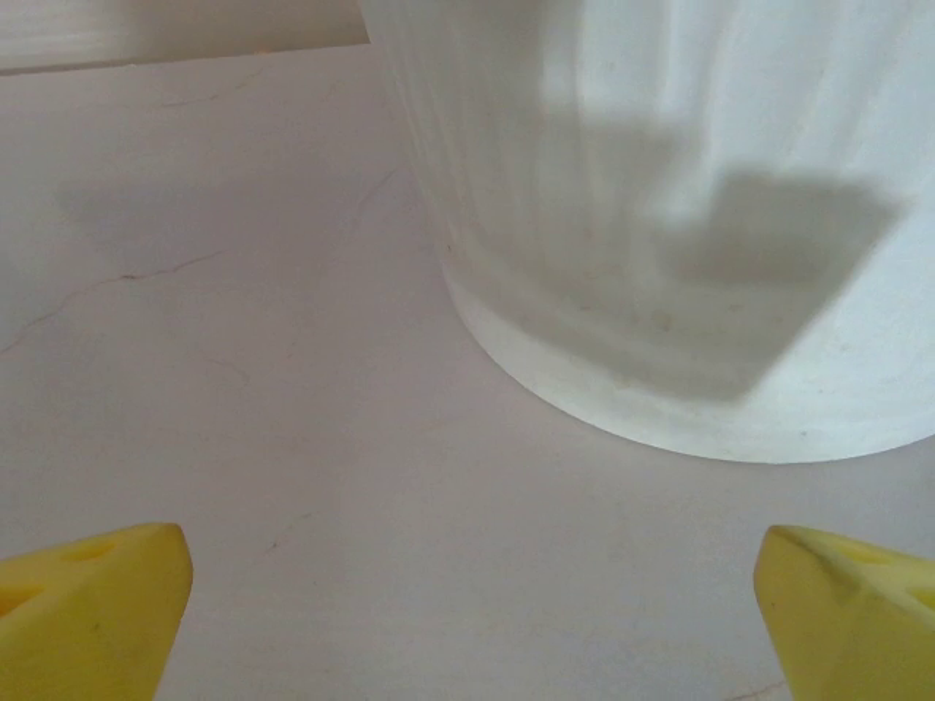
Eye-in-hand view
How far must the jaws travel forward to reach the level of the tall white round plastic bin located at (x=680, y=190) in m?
0.033
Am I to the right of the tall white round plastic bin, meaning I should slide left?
No.
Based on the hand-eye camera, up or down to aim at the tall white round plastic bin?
up
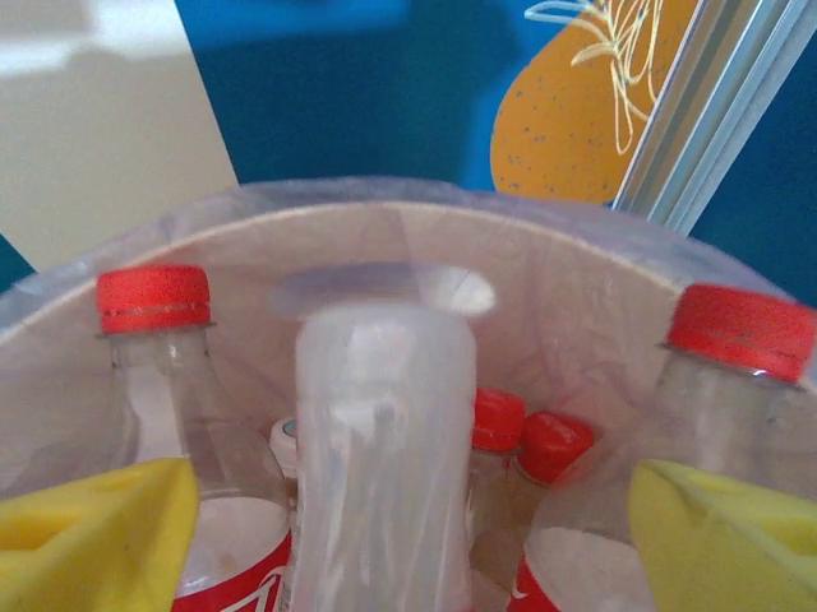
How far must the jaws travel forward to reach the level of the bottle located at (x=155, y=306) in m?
0.042
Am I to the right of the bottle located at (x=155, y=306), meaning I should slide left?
Yes.
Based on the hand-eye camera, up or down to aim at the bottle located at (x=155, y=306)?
up
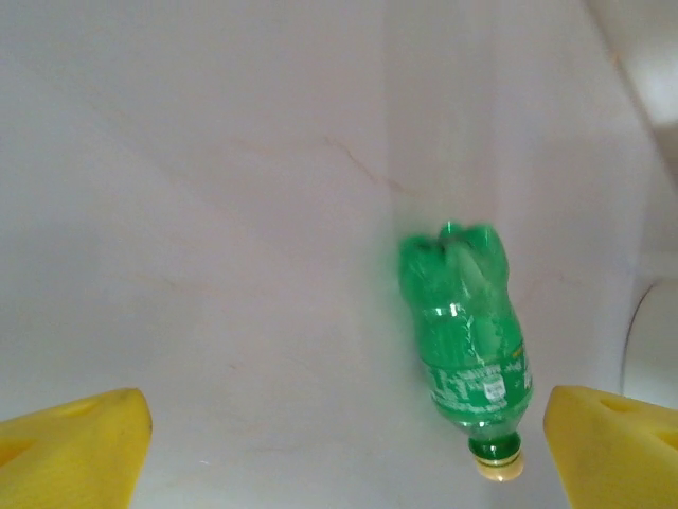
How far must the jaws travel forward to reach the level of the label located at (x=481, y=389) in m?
0.098
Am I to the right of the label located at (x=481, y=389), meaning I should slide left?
No.
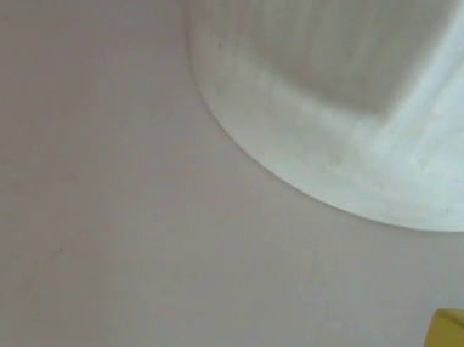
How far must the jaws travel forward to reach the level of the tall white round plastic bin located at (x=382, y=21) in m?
0.065
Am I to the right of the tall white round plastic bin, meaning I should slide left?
No.
